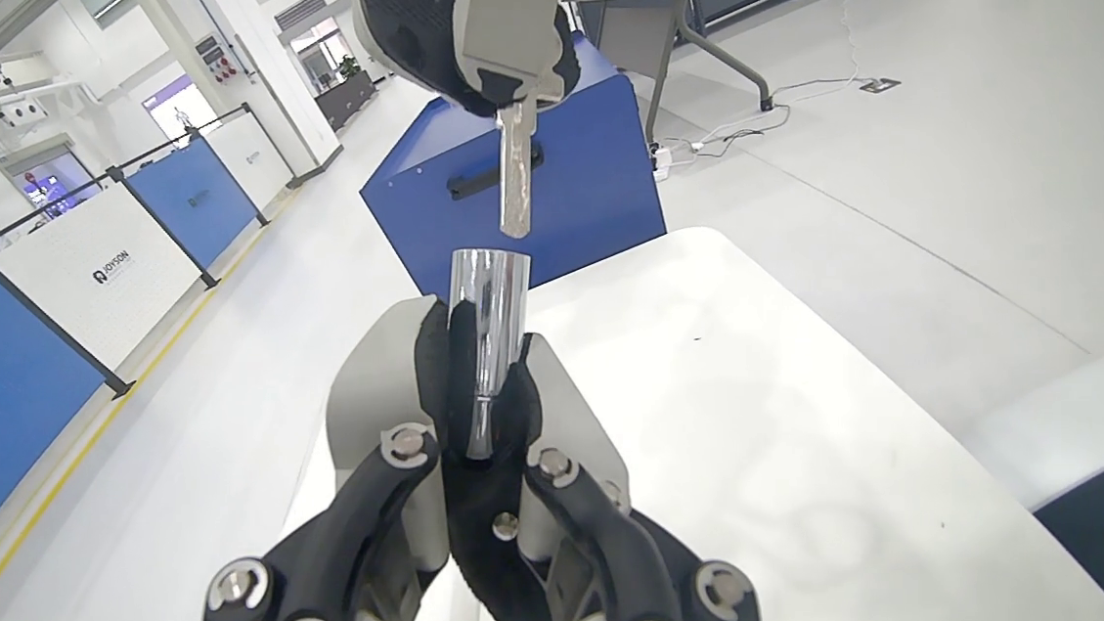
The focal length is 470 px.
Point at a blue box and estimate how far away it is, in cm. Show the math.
Pixel: (594, 189)
Edges: (389, 240), (640, 124)
Span in pixels = √((640 - 389)² + (240 - 124)²) = 277 px
Real span ≈ 39.9 cm
Distance = focal length × real span / span in pixels = 470 × 39.9 / 277 = 67.7 cm
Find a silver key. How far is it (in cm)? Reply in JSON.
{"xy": [515, 121], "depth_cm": 11.6}
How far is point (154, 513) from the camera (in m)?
1.776
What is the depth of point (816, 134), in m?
1.824
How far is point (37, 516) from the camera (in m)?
2.207
